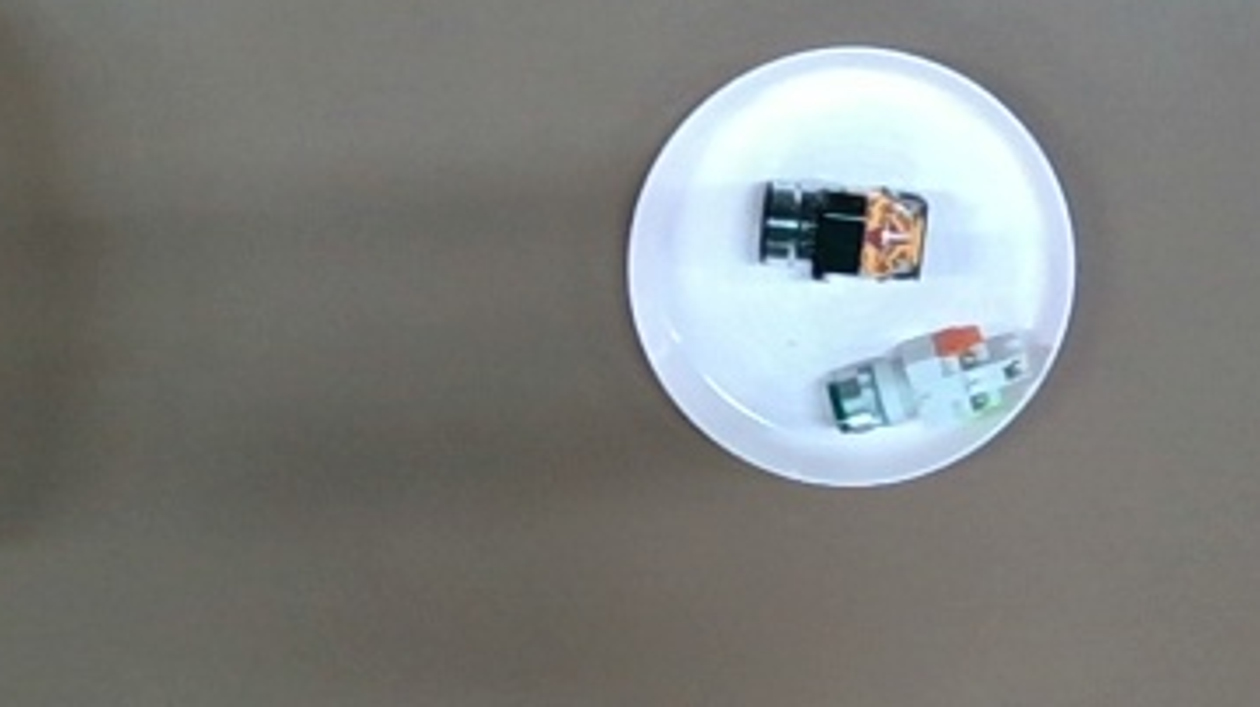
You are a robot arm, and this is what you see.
The white plate located at [743, 341] is approximately 18.4cm in width.
